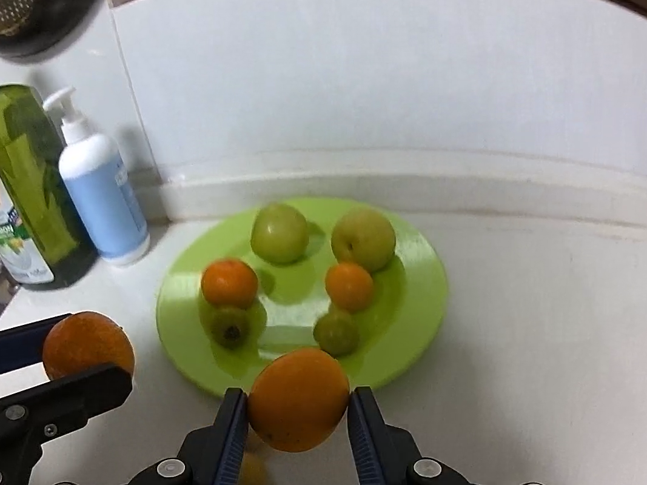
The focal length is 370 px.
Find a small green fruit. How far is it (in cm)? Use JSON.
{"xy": [338, 333], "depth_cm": 22.9}
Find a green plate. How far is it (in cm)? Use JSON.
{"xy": [405, 316], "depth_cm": 24.7}
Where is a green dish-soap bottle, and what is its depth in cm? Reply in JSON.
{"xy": [4, 147], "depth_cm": 23.4}
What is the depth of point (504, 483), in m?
0.17
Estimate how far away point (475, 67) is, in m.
0.26
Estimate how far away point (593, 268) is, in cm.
27.1
